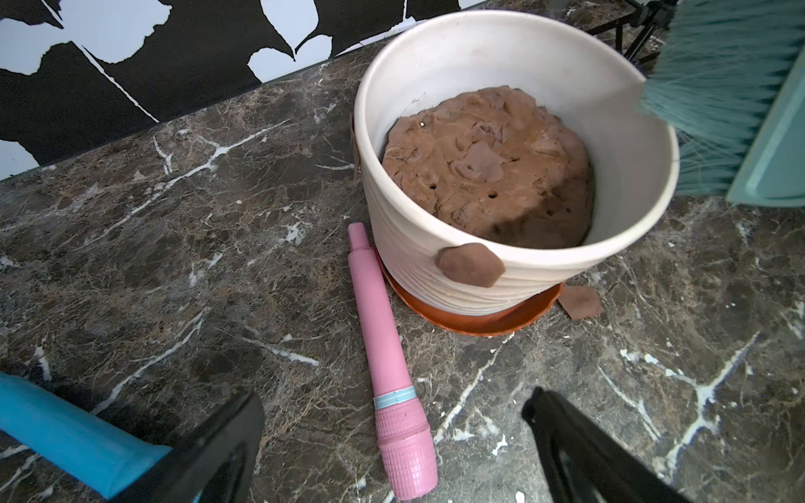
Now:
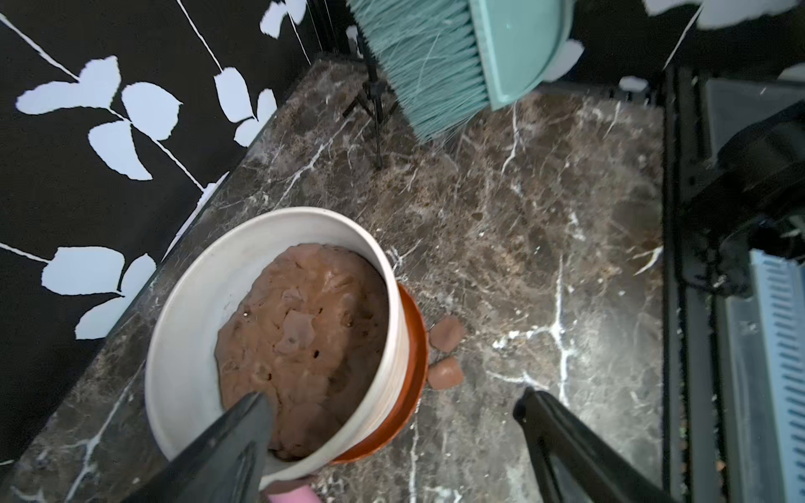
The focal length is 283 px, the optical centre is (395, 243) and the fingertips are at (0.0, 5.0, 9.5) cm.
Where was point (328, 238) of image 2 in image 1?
[558, 98]
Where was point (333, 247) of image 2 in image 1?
[552, 114]
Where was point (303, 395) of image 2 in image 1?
[466, 221]
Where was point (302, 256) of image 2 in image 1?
[516, 101]
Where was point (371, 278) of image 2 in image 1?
[585, 167]
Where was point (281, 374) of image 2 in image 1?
[449, 190]
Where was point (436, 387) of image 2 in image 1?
[537, 338]
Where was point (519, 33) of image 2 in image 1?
out of view
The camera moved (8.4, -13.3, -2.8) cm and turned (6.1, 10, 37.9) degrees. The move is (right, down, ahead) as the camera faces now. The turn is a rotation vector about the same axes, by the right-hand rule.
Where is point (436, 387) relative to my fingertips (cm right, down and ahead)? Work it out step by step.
Match in image 1: (537, 338)
Lens distortion: small
Without the rotation = (537, 338) rotated by (-6.1, -10, -37.9) degrees = (520, 274)
Disparity in y = 274 - 387 = -113 px
Pixels from centre = 274 - 243 = 31 px
Depth = (focal length * move down - pixels from centre * move ahead) / disparity = (283 * (-13.3) - 31 * (-2.8)) / (-113) = (-3763.9 - (-86.8)) / (-113) = -3677.1 / (-113) = 32.5 cm
Right of the camera ≈ 4.7 cm
Down from the camera ≈ 15.5 cm
Offset = (right, down, depth) - fingertips = (4.7, 15.5, 32.5) - (0.0, 5.0, 9.5) = (4.7, 10.5, 23.0) cm
Between the fingers? no
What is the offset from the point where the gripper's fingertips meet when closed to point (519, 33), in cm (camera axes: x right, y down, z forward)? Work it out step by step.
Match in image 1: out of view, so can't triangulate
Depth ≈ 17.5 cm
Right of the camera ≈ 7.7 cm
Down from the camera ≈ -12.2 cm
Offset = (right, down, depth) - fingertips = (7.7, -12.2, 17.5) - (0.0, 5.0, 9.5) = (7.7, -17.2, 8.0) cm
Between the fingers? no
